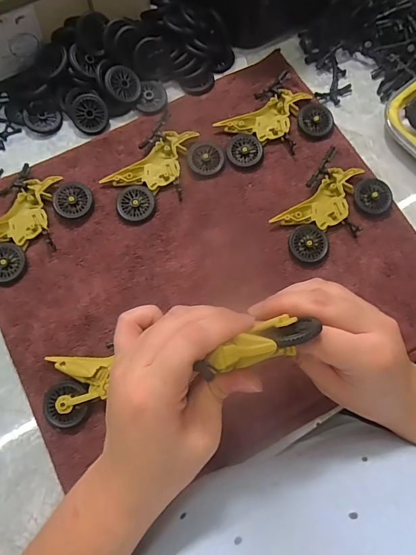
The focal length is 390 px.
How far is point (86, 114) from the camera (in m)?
0.408
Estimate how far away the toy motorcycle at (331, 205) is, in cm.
38.2
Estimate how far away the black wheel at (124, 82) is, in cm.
41.1
